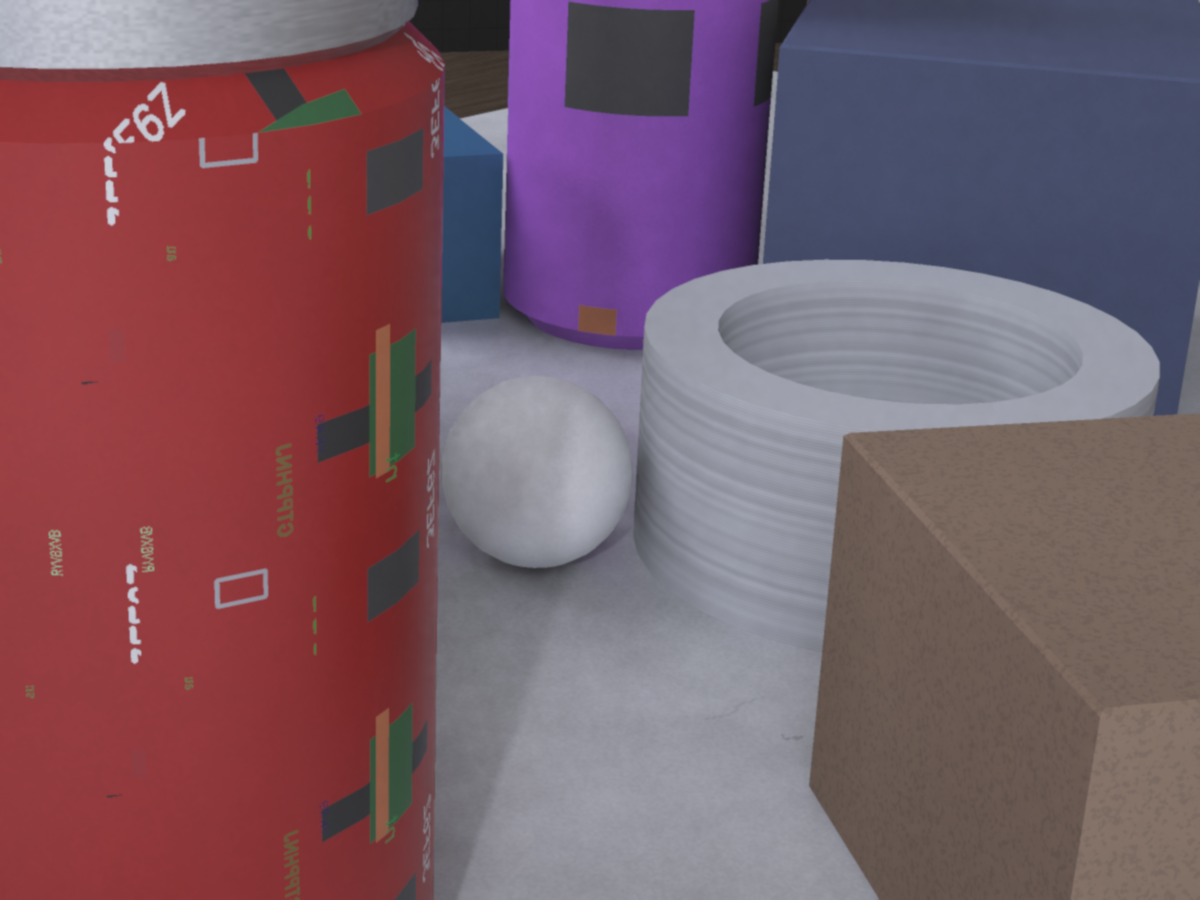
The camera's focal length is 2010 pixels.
| camera proximity pixel 505,798 vs pixel 313,614 | pixel 313,614 |
| measured distance pixel 632,428 to pixel 505,798 (m) | 0.170 |
| pixel 632,428 depth from viewpoint (m) | 0.496 |
| greater camera distance (pixel 1017,492, pixel 499,68) | pixel 499,68 |
| d(pixel 271,104, pixel 499,68) (m) | 3.809 |
| pixel 78,176 z-depth (m) | 0.209 |
| measured depth of pixel 271,104 (m) | 0.217 |
